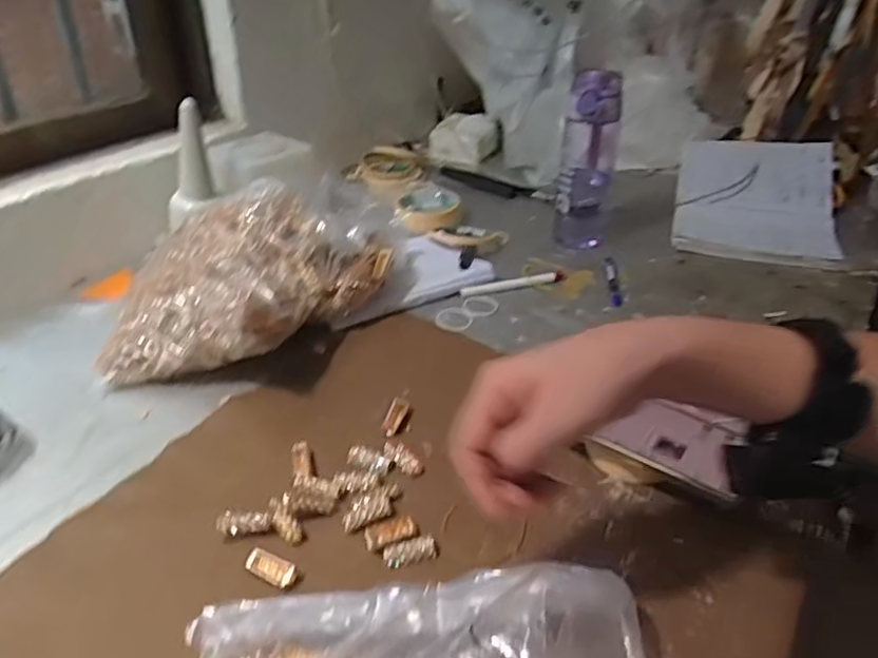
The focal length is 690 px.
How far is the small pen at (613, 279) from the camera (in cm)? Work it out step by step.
Edge pixels: (608, 256), (618, 307)
Physical size across the view ≈ 6.2 cm
Size in the image = sqrt((618 - 608)^2 + (307 - 256)^2) = 52 px
Distance = focal length * physical size / size in the image = 690 * 6.2 / 52 = 82.3 cm
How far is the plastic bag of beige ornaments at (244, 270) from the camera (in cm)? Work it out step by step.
Edge pixels: (95, 367), (372, 224)
Physical size across the view ≈ 31.3 cm
Size in the image = sqrt((372 - 95)^2 + (367 - 224)^2) = 312 px
Distance = focal length * physical size / size in the image = 690 * 31.3 / 312 = 69.2 cm
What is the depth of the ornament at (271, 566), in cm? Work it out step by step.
Edge pixels: (247, 557), (296, 581)
Physical size across the view ≈ 3.7 cm
Size in the image = sqrt((296 - 247)^2 + (581 - 557)^2) = 55 px
Distance = focal length * physical size / size in the image = 690 * 3.7 / 55 = 46.4 cm
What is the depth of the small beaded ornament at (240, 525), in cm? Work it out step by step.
Edge pixels: (215, 523), (271, 525)
Physical size across the view ≈ 4.0 cm
Size in the image = sqrt((271 - 215)^2 + (525 - 523)^2) = 56 px
Distance = focal length * physical size / size in the image = 690 * 4.0 / 56 = 49.3 cm
